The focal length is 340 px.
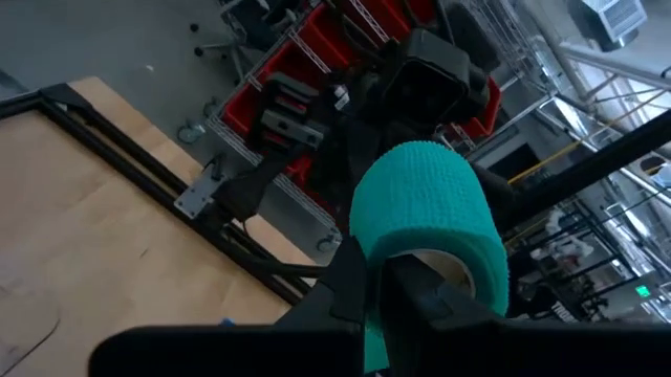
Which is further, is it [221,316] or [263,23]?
[263,23]

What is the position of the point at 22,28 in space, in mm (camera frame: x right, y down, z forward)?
(-1502, -775, 1606)

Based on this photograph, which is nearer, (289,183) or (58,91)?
(58,91)

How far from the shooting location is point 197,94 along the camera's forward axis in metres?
2.363

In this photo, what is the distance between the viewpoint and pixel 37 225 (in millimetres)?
490

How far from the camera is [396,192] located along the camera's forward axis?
0.100 meters

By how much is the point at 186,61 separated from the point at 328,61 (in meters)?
1.315

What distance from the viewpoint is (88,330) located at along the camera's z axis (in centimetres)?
46.5

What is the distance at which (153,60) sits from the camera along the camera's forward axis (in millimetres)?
2219

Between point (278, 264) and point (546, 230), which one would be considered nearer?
point (278, 264)

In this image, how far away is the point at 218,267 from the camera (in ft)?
2.281

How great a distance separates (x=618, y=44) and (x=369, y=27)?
8.884 feet

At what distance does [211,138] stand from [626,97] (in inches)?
165.38

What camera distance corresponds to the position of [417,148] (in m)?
0.115

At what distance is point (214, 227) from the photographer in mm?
710

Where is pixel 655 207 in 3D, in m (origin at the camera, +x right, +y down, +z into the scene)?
(3.746, 0.196, 3.953)

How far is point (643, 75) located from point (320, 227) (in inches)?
133.32

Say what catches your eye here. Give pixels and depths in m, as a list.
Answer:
- roll [430,226]: 0.087 m
